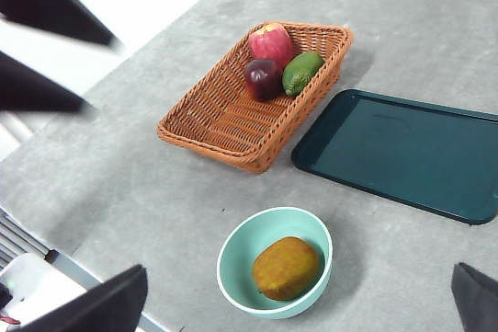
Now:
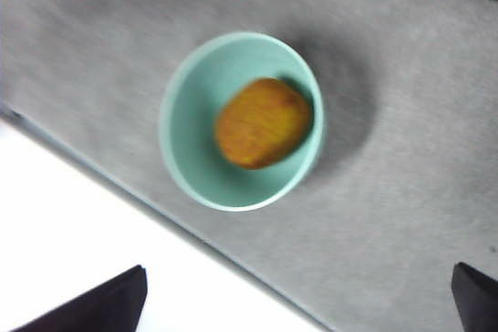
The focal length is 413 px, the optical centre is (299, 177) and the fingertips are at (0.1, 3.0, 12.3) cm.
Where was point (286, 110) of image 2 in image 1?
[306, 255]
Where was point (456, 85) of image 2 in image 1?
[415, 257]
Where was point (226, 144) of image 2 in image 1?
[260, 273]
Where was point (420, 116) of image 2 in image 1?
[393, 275]
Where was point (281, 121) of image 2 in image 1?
[303, 261]
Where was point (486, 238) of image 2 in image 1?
out of view
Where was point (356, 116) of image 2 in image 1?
[350, 273]
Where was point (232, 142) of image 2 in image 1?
[266, 271]
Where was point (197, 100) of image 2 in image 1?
[239, 251]
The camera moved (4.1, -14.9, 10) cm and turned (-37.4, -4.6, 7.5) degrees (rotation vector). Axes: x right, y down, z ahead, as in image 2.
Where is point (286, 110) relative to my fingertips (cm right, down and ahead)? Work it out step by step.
In image 1: (306, 255)
Lens distortion: small
Corrected for the turn = (306, 255) rotated by (37.4, 4.6, -7.5) degrees = (335, -35)
Disparity in y = -35 − 110 = -145 px
Pixels from centre = -35 − 177 = -212 px
Depth = (focal length × move down − pixels from centre × move ahead) ÷ disparity = (413 × (-14.9) − (-212) × 10) ÷ (-145) = (-6153.7 − (-2120)) ÷ (-145) = -4033.7 ÷ (-145) = 27.8 cm
Right of the camera = (x − centre x) × depth ÷ focal length = (286 − 299) × 27.8 ÷ 413 = -0.9 cm
Down from the camera = (y − centre y) × depth ÷ focal length = (110 − 177) × 27.8 ÷ 413 = -4.5 cm
Offset = (right, down, depth) − fingertips = (-0.9, -4.5, 27.8) − (0.1, 3.0, 12.3) = (-1.0, -7.5, 15.5) cm
Between the fingers? no
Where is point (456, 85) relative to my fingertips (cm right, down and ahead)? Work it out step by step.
In image 1: (415, 257)
Lens distortion: small
Corrected for the turn = (415, 257) rotated by (37.4, 4.6, -7.5) degrees = (459, -52)
Disparity in y = -52 − 85 = -137 px
Pixels from centre = -52 − 177 = -229 px
Depth = (focal length × move down − pixels from centre × move ahead) ÷ disparity = (413 × (-14.9) − (-229) × 10) ÷ (-137) = (-6153.7 − (-2290)) ÷ (-137) = -3863.7 ÷ (-137) = 28.2 cm
Right of the camera = (x − centre x) × depth ÷ focal length = (456 − 299) × 28.2 ÷ 413 = 10.7 cm
Down from the camera = (y − centre y) × depth ÷ focal length = (85 − 177) × 28.2 ÷ 413 = -6.3 cm
Offset = (right, down, depth) − fingertips = (10.7, -6.3, 28.2) − (0.1, 3.0, 12.3) = (10.6, -9.3, 15.9) cm
Between the fingers? no
